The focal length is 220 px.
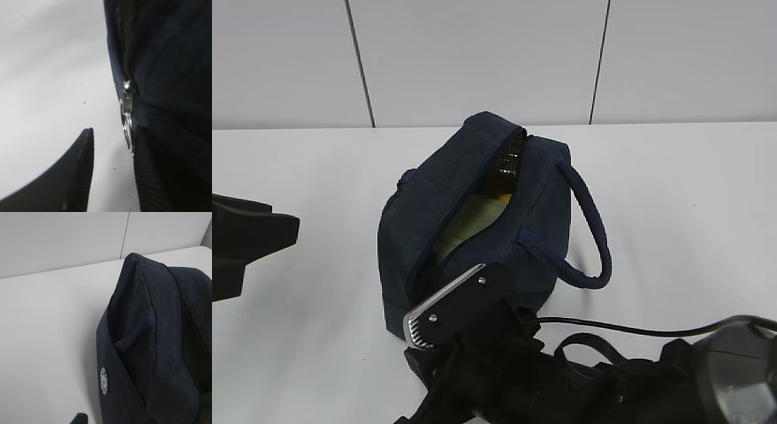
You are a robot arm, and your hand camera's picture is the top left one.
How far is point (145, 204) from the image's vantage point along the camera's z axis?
9.5 centimetres

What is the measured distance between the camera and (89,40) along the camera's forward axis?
26.8 cm

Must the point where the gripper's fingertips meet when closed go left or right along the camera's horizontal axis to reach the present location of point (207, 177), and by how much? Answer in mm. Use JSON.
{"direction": "right", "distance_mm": 41}

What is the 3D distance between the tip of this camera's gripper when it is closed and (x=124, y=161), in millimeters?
59

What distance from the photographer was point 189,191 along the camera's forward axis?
65mm

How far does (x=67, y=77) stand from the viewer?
0.778 ft

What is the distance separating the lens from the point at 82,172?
87 millimetres

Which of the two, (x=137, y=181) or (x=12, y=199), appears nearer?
(x=12, y=199)

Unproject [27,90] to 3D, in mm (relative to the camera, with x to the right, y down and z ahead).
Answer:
(-83, -17, 235)

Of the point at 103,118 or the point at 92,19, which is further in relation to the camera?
the point at 92,19

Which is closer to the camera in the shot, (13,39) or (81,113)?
(81,113)

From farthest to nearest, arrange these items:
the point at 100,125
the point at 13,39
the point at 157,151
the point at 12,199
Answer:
the point at 13,39 → the point at 100,125 → the point at 157,151 → the point at 12,199

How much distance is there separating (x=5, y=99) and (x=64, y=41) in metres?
0.100

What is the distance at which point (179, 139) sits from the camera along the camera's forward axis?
9.9cm

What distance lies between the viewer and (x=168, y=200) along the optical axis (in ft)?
0.201

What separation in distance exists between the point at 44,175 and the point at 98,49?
0.202 meters

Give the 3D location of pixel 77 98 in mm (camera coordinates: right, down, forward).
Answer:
(-28, -7, 218)

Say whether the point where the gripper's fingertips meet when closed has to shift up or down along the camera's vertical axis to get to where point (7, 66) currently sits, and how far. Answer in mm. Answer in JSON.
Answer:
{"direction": "up", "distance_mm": 68}

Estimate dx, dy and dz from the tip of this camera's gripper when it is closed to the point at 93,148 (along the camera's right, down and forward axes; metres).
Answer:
(-0.011, 0.002, -0.004)

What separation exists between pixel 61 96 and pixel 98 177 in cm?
9.2

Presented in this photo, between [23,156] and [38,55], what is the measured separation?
12.8cm

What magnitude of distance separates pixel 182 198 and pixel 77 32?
0.256 meters

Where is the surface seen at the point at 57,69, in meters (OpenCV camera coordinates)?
(-0.055, -0.041, 0.247)

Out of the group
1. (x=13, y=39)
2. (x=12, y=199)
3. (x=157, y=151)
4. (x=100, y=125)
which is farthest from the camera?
(x=13, y=39)

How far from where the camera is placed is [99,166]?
0.579 feet

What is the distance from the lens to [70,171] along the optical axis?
0.258 ft

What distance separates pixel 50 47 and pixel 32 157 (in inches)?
5.64
